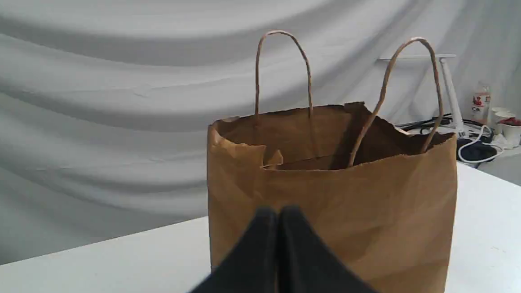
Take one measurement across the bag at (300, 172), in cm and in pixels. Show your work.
Real span ≈ 23.9 cm
Opposite edges: (207, 168), (456, 181)
Span in pixels = √((456 − 207)² + (181 − 168)²) = 249 px
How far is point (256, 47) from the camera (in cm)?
132.5
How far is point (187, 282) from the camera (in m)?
0.607
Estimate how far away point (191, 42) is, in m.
1.251
